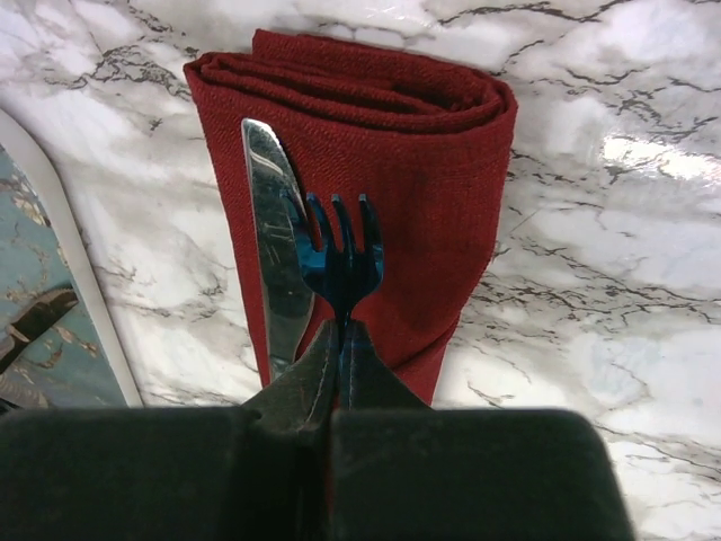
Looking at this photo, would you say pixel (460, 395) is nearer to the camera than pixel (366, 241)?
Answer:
no
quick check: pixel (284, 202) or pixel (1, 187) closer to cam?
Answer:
Pixel (284, 202) is closest.
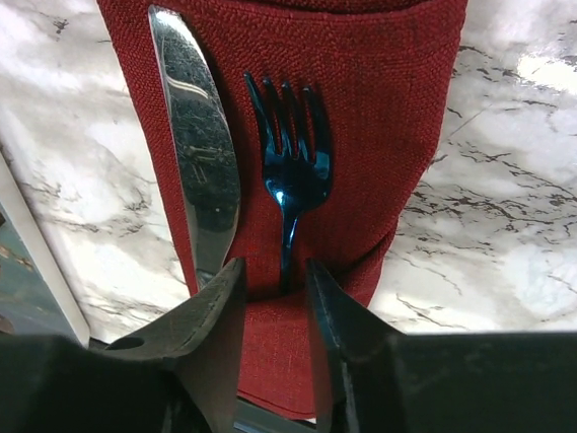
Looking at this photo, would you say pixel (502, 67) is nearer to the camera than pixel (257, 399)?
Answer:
yes
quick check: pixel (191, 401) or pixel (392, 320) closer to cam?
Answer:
Pixel (191, 401) is closest.
